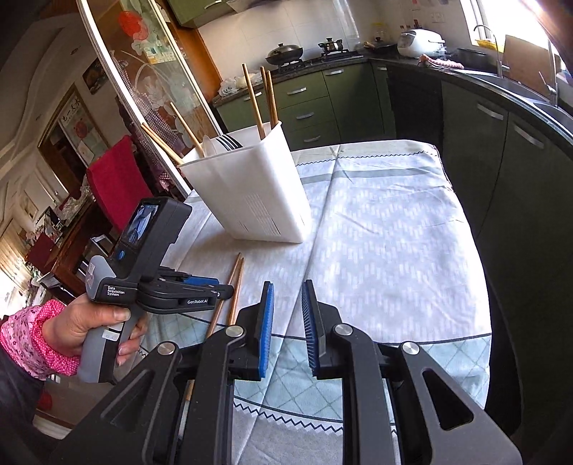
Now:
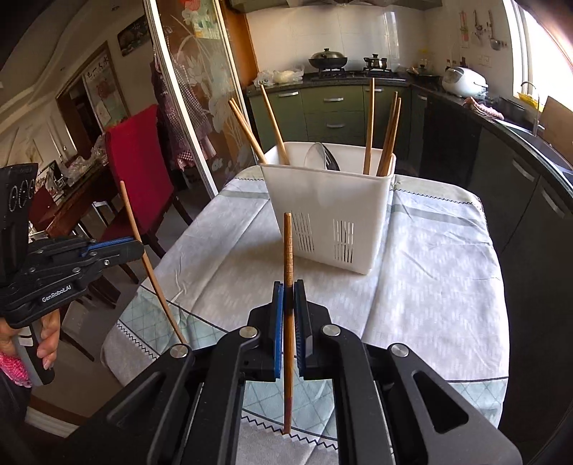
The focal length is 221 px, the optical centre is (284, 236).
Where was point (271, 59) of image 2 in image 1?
[231, 66]
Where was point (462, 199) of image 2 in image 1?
[412, 150]
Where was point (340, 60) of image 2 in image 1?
[296, 52]
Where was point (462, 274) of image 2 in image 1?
[412, 223]
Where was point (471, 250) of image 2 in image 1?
[422, 198]
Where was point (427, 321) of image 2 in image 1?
[367, 278]
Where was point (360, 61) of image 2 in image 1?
[317, 48]
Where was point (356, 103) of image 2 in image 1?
[320, 89]
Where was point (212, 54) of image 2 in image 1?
[171, 76]
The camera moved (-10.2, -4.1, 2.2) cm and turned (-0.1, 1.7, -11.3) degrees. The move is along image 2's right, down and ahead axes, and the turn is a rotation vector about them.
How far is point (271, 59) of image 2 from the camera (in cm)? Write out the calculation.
Match in image 1: (231, 66)
Lens distortion: too large to triangulate
Depth ≈ 158.4 cm
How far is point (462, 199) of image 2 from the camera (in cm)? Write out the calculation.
Match in image 1: (412, 150)
Lens distortion: too large to triangulate
Depth ≈ 34.9 cm
